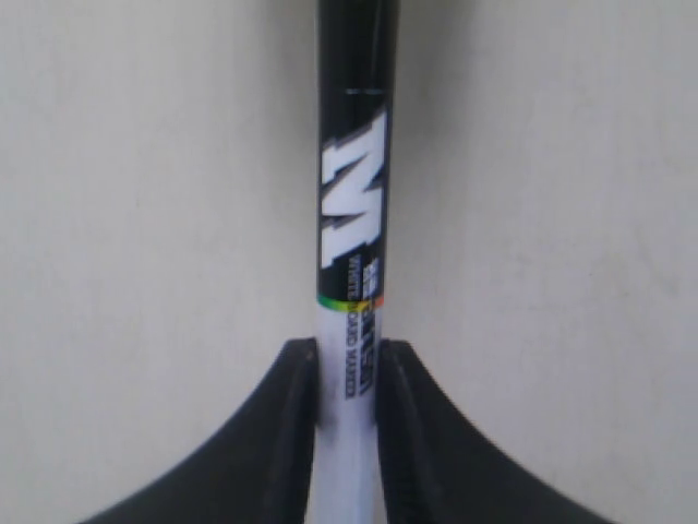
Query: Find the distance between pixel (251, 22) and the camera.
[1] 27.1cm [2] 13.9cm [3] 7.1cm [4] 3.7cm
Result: 2
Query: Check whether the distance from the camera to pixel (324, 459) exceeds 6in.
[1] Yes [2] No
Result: 2
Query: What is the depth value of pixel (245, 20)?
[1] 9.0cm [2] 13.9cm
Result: 2
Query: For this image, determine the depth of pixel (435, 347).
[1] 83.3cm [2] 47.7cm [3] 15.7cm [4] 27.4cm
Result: 3
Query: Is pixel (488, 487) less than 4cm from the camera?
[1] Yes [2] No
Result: 2
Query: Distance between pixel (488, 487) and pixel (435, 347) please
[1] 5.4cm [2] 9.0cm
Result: 2
